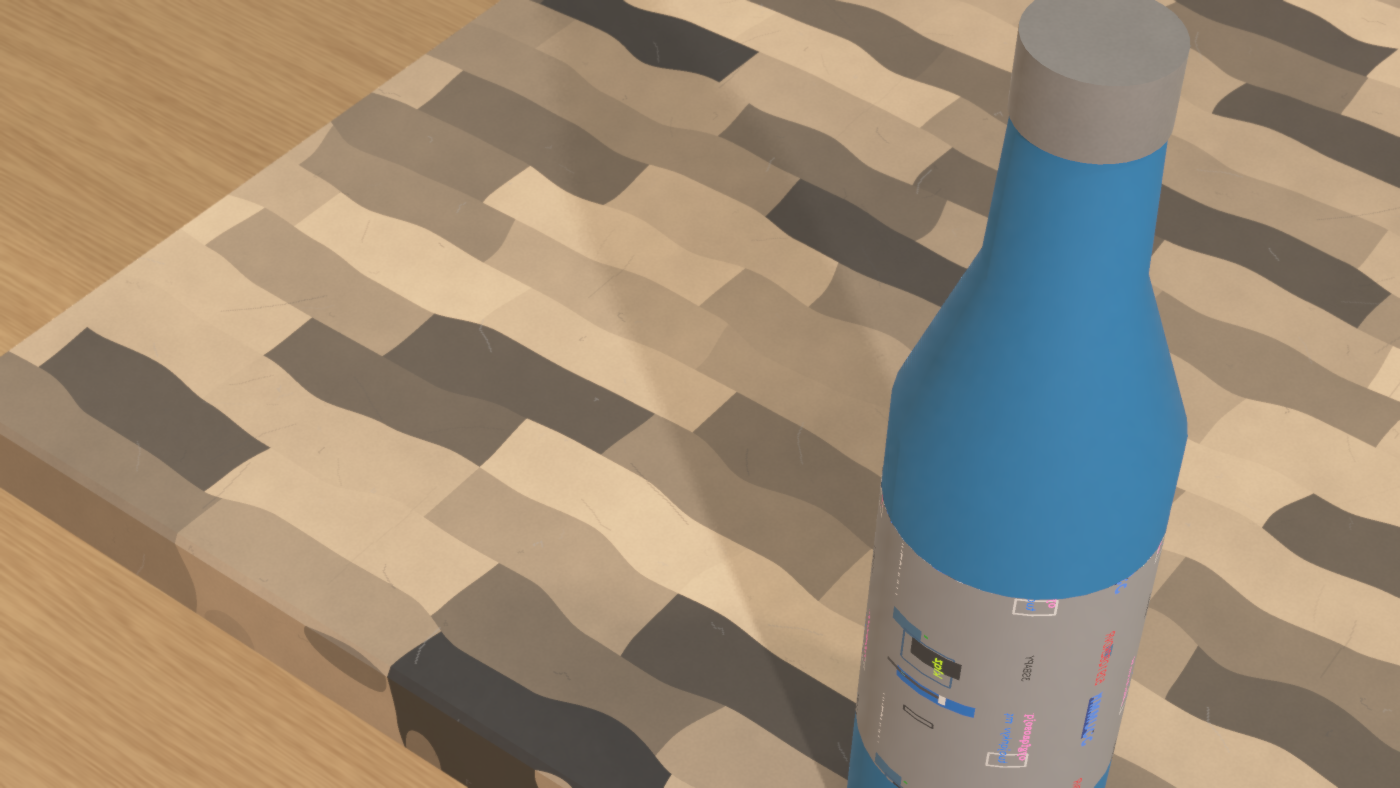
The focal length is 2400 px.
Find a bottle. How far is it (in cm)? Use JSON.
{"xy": [1034, 436], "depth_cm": 45.7}
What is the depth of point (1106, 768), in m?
0.542
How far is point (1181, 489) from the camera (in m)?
0.663
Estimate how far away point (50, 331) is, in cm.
69.7
